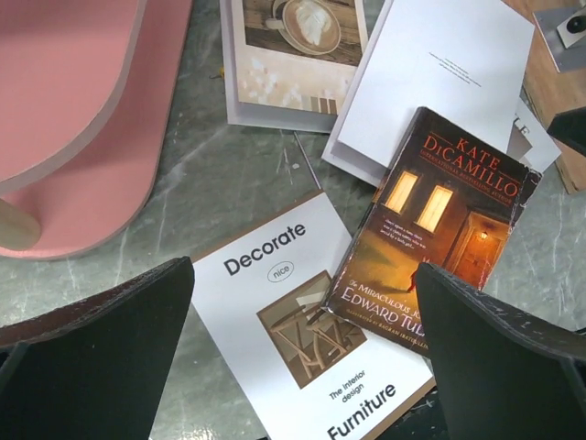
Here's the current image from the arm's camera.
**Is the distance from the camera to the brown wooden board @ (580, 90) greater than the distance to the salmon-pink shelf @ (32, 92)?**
yes

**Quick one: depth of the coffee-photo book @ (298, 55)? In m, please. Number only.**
0.394

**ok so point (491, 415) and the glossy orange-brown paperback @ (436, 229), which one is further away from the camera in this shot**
glossy orange-brown paperback @ (436, 229)

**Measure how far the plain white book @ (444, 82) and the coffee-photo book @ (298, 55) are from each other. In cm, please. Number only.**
15.1

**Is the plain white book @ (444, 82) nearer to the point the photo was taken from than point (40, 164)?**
no

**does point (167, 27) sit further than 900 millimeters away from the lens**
no

